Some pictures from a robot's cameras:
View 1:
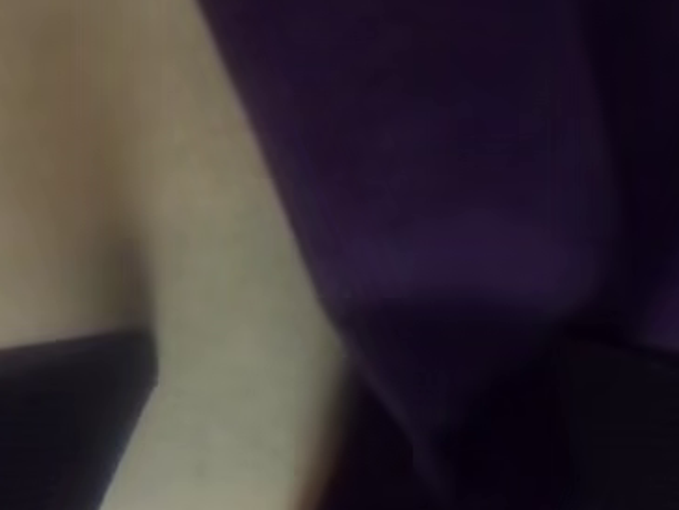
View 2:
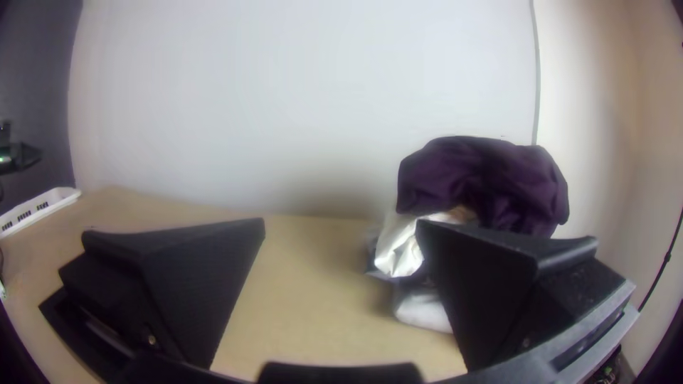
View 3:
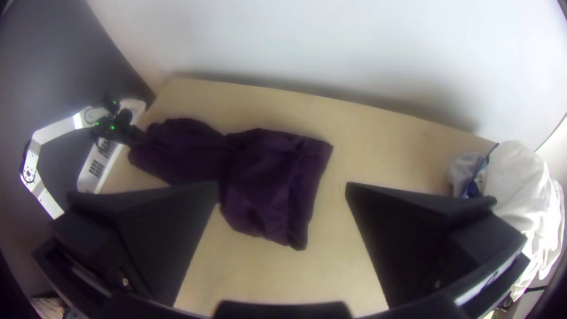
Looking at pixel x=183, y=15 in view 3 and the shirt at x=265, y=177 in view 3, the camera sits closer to the shirt at x=265, y=177 in view 3.
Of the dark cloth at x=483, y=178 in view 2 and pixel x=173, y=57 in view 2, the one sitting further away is pixel x=173, y=57 in view 2.
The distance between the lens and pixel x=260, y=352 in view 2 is 20.8 centimetres.
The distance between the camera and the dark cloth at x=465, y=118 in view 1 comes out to 9.8 centimetres.
